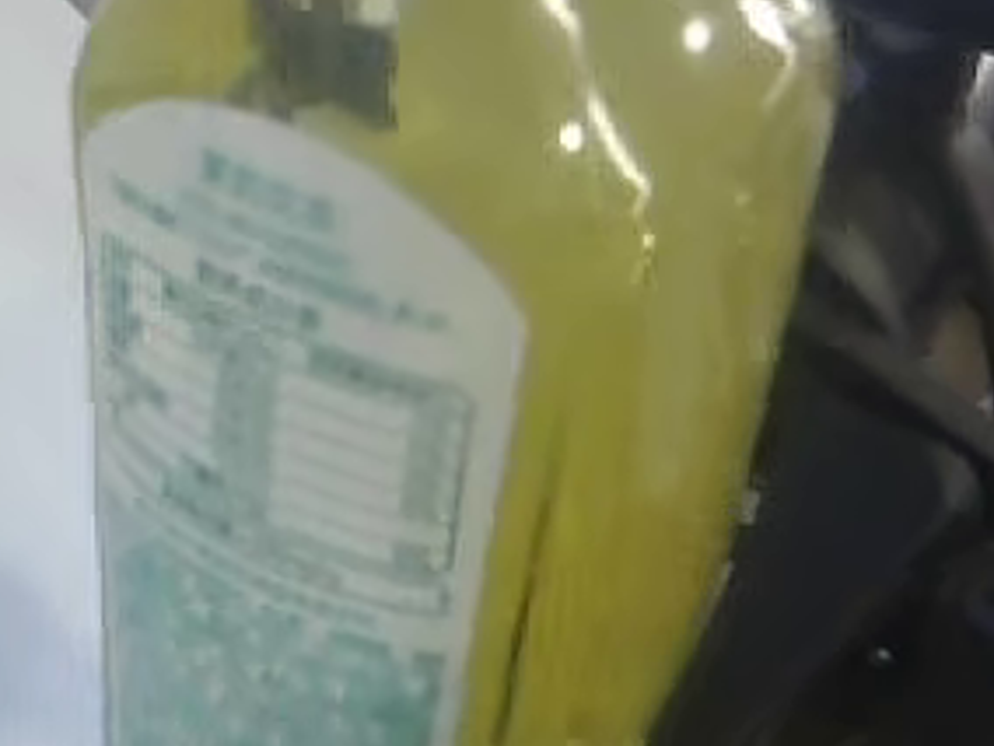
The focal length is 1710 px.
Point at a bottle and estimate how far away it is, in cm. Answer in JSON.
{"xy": [456, 82], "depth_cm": 14.2}
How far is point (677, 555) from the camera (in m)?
0.174
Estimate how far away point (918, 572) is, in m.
0.218
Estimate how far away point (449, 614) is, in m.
0.164
